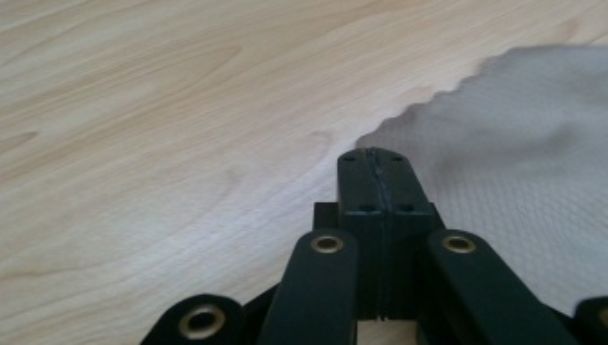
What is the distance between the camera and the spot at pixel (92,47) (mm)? 196 millimetres
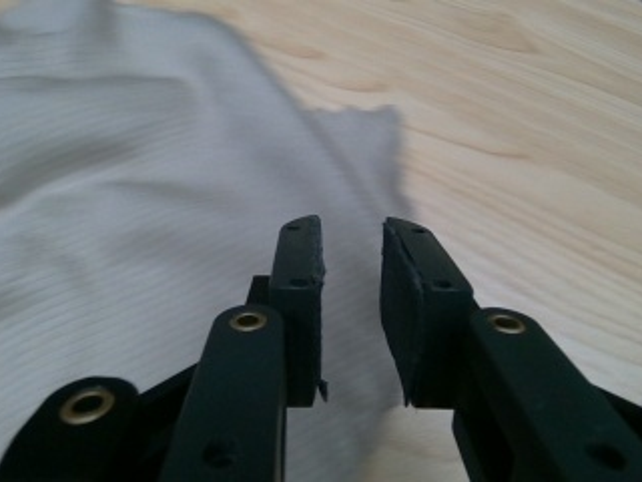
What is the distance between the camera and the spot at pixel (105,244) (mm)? 149 millimetres
